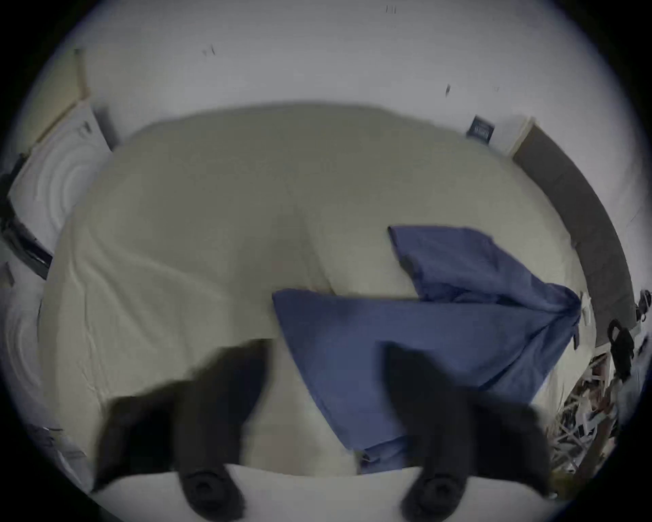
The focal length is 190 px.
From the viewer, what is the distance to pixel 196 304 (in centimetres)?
18.3

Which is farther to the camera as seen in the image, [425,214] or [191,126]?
[191,126]

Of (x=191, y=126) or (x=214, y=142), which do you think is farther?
(x=191, y=126)

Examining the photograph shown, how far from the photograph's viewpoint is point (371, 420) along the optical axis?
0.433 feet

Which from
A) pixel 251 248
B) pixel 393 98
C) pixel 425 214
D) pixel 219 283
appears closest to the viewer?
pixel 219 283

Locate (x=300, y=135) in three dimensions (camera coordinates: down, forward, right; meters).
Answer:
(-0.283, 0.371, -0.058)

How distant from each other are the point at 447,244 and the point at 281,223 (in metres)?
0.246

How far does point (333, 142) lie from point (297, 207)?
220mm

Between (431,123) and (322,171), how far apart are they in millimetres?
691

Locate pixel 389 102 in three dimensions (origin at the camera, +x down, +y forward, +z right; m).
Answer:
(-0.666, 0.597, 0.263)

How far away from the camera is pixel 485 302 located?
21.9 centimetres

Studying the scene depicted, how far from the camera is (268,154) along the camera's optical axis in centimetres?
32.0

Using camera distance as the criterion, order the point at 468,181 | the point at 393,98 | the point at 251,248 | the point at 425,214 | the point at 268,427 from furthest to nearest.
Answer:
the point at 393,98 > the point at 468,181 > the point at 425,214 > the point at 251,248 > the point at 268,427

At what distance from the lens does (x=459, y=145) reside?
0.517 m

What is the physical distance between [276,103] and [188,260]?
612mm

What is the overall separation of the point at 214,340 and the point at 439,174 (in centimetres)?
51.6

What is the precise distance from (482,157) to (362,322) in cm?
81.8

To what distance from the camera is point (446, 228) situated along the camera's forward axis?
27.4cm

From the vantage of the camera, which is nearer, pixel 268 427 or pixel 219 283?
pixel 268 427

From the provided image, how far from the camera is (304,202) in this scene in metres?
0.267

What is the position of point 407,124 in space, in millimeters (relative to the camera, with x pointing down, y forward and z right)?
(-469, 514, 278)

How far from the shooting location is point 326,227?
0.249 m

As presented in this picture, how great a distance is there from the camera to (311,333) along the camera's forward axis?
184 millimetres
